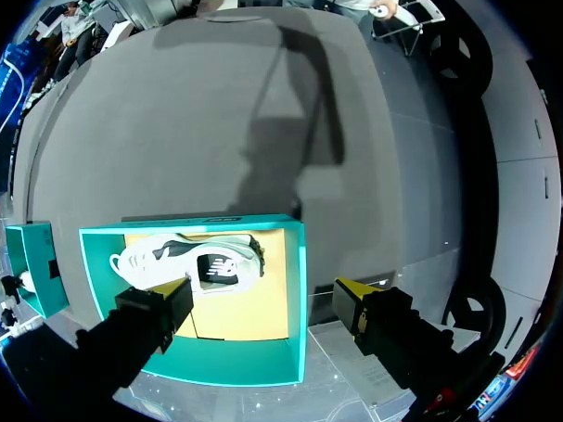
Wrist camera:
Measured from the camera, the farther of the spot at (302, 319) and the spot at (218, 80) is the spot at (218, 80).
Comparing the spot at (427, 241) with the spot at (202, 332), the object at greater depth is the spot at (427, 241).
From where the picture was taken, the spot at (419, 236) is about 115.3 cm away.
